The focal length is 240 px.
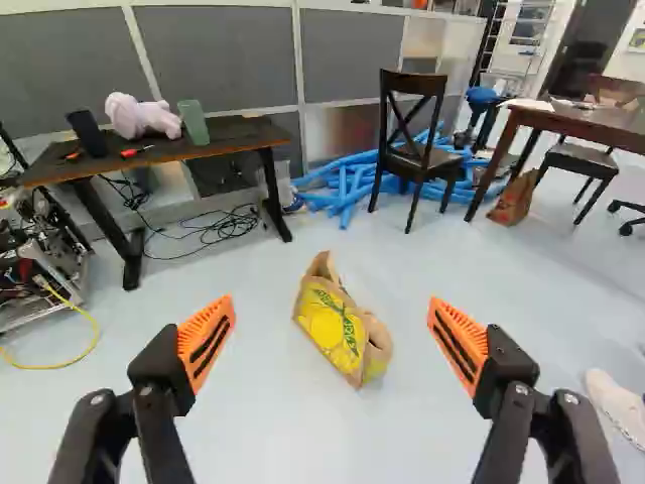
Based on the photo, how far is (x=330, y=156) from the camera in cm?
208.1

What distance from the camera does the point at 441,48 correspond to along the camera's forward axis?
198.8 centimetres

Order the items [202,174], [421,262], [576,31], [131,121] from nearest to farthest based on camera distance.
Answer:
1. [131,121]
2. [421,262]
3. [202,174]
4. [576,31]

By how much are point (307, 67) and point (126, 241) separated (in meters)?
1.564

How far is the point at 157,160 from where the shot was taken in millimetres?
989

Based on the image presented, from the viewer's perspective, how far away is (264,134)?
127.2cm

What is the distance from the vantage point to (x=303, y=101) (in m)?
1.726

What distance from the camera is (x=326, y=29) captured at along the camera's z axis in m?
1.528

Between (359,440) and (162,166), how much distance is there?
1829mm

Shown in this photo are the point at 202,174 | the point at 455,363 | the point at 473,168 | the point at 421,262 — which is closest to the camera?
the point at 455,363

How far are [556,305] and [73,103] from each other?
276.2cm

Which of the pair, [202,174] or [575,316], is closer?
[575,316]

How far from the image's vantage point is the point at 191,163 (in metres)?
1.605

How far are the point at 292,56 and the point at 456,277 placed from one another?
1.714m

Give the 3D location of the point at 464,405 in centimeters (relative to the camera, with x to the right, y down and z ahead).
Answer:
(49.1, 57.6, 88.9)

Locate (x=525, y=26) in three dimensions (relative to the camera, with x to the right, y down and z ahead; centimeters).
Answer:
(394.5, -459.4, 469.7)

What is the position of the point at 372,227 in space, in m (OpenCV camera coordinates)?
(0.290, -0.174, 1.748)

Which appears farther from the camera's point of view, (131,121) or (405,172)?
(405,172)

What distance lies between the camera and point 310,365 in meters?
1.001

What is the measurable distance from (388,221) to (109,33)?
6.196ft

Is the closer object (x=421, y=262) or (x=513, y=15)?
(x=421, y=262)

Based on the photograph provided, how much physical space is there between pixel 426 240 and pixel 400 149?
2.046ft

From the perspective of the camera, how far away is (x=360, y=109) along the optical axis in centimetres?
195.1
